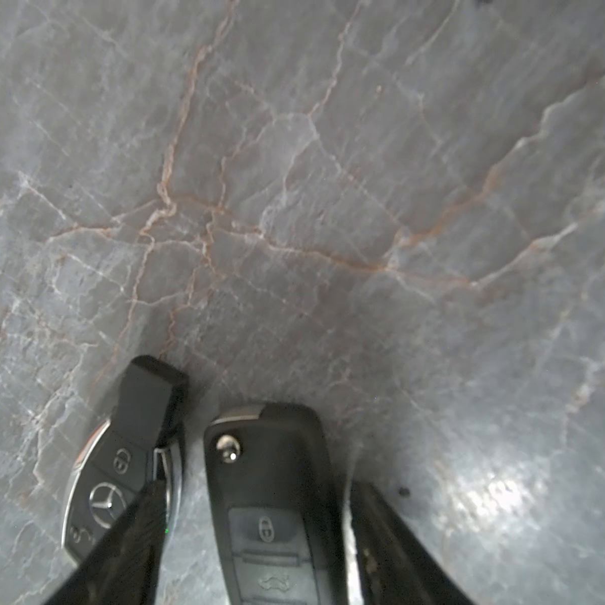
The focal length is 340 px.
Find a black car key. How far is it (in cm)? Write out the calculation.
Pixel: (265, 450)
Edge pixels: (213, 516), (337, 499)
Size in pixels = √((337 - 213)² + (516 - 499)²) = 125 px
Actual size ≈ 3.3 cm
Distance from the camera = focal length · actual size / size in pixels = 340 · 3.3 / 125 = 9.0 cm
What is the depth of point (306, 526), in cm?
8.5
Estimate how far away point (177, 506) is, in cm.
10.7
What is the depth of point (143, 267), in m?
0.104
